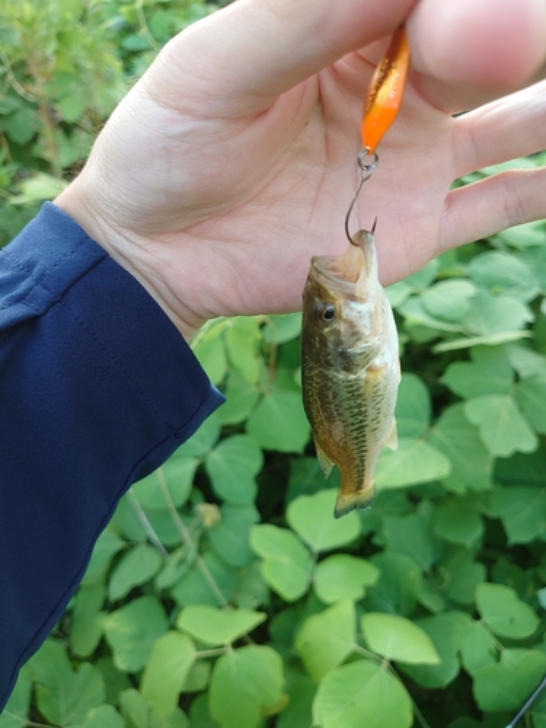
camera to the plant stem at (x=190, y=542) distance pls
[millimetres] 465
